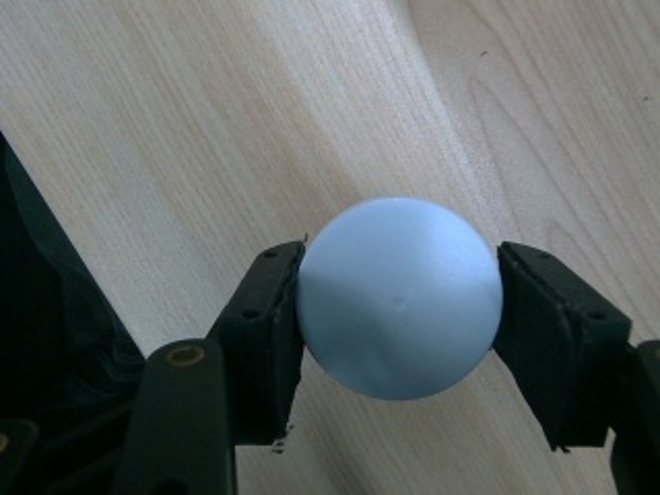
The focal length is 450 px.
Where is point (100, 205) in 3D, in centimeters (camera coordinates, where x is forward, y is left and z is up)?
(14.5, 7.1, 1.3)

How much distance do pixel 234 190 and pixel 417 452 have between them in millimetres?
101

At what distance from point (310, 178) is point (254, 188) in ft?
0.057

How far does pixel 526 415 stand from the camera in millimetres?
138

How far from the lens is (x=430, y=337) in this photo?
0.270ft

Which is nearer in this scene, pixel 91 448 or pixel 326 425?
pixel 91 448

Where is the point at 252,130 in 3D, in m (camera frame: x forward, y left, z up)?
(0.138, 0.023, 0.036)

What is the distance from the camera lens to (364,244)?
0.279ft

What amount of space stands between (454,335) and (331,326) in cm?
2.3

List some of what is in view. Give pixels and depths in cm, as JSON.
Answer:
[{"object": "pale blue ball", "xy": [399, 298], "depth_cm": 8.2}]

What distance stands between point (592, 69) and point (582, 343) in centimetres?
9.9

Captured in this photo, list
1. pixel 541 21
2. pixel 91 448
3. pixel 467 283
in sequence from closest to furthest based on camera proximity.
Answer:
pixel 91 448
pixel 467 283
pixel 541 21

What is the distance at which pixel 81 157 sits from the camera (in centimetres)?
14.4

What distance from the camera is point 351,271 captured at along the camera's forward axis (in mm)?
85

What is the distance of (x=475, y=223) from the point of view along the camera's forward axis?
134mm

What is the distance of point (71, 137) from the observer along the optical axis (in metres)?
0.144

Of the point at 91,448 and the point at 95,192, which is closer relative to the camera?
the point at 91,448

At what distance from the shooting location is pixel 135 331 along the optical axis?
148 mm
